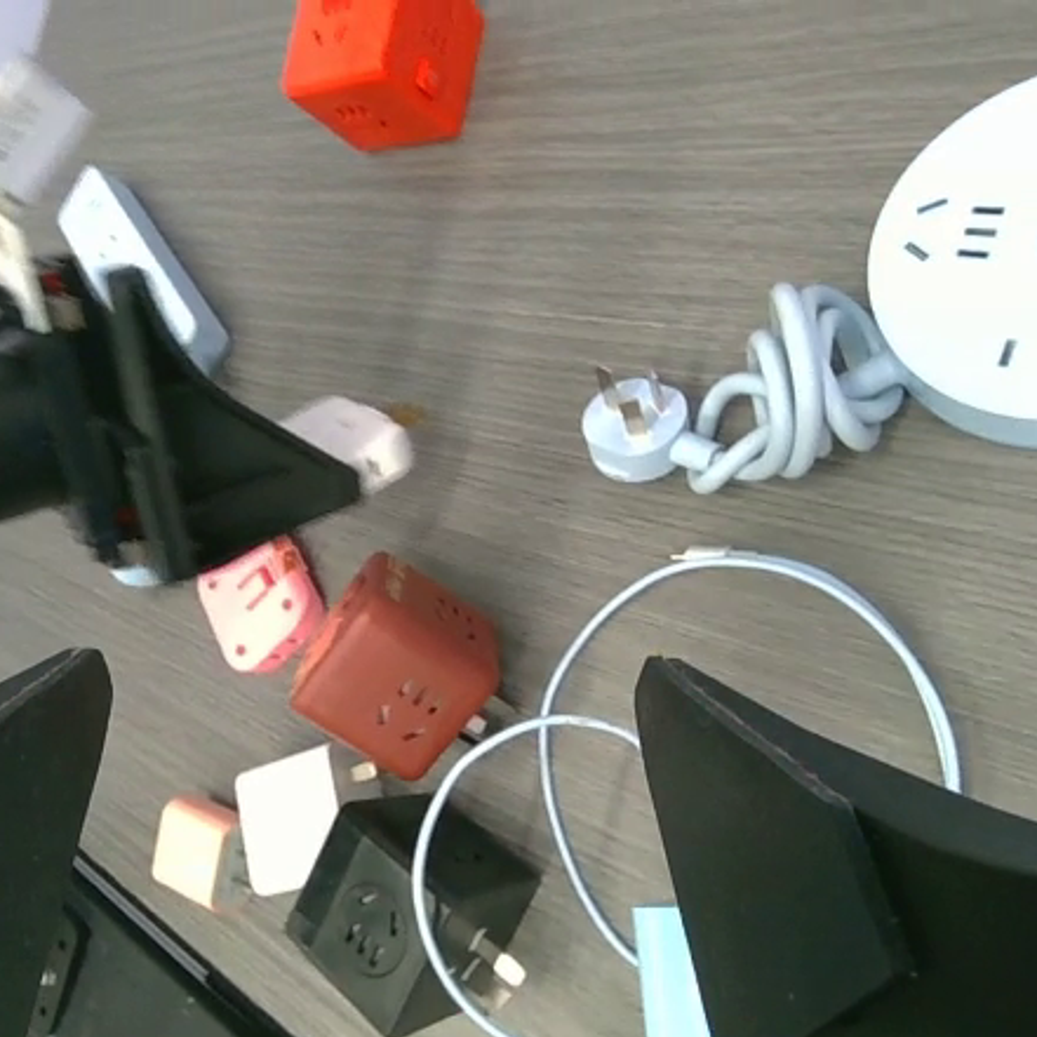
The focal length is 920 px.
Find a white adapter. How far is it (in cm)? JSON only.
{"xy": [290, 800], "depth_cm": 38.5}
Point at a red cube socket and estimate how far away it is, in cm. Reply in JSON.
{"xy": [398, 668], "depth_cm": 31.8}
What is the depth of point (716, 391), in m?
0.308
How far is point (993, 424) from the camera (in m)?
0.255
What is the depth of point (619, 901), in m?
0.324
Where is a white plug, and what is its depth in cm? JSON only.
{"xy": [633, 424], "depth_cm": 31.7}
